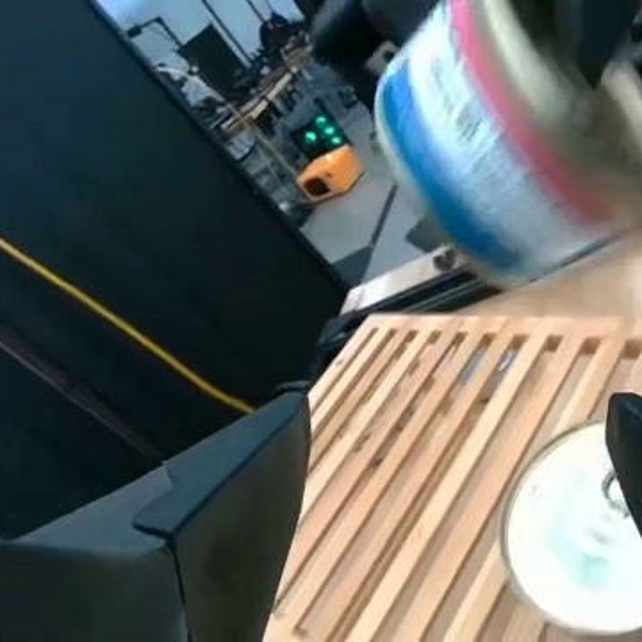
In the wrist view, the vertical jog that puts the tool tip in line with the white-topped tin at pixel 580,532 is 8.7 cm down.
In the photo, the white-topped tin at pixel 580,532 is found to the right of the gripper.
Seen from the camera, the white-topped tin at pixel 580,532 lies at a depth of 21.0 cm.
